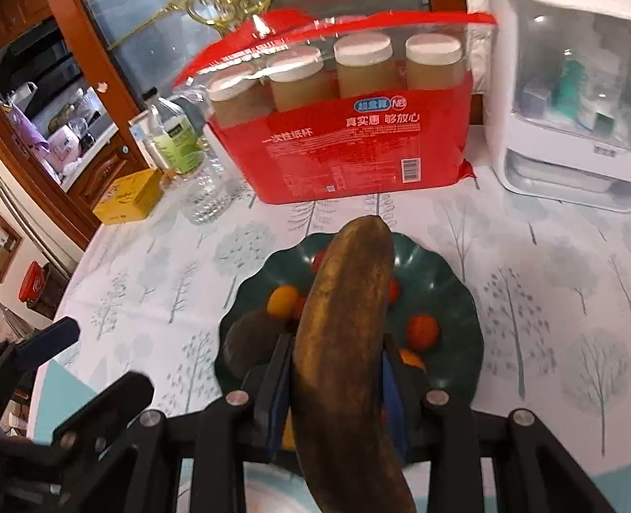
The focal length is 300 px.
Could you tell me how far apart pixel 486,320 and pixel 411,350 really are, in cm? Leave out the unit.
8.0
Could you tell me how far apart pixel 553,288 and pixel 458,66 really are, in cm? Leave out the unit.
23.8
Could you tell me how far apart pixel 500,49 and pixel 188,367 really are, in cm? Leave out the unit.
46.6
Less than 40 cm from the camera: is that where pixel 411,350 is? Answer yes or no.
Yes
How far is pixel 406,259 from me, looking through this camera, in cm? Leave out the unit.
27.7
